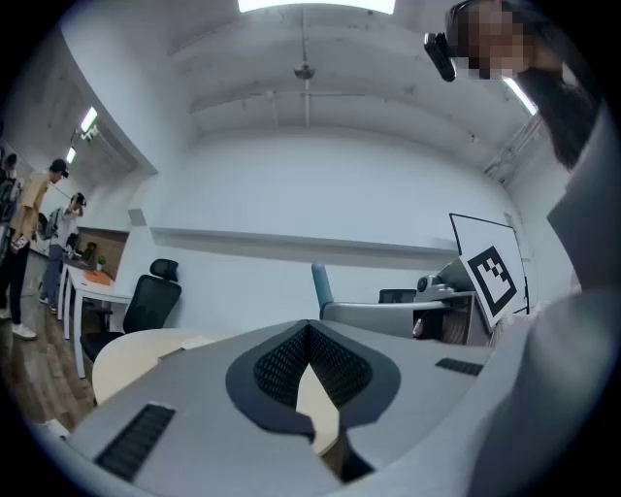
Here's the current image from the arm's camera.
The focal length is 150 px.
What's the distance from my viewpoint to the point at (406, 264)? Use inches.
43.0 inches, roughly.
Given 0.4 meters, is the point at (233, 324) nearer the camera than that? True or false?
False
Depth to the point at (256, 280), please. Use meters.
The camera is 1.104 meters from the point at (256, 280).
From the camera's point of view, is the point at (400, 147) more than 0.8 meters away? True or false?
True
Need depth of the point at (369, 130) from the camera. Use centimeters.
Looks like 152.5 centimeters.
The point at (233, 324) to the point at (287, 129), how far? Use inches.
Roughly 86.1 inches.
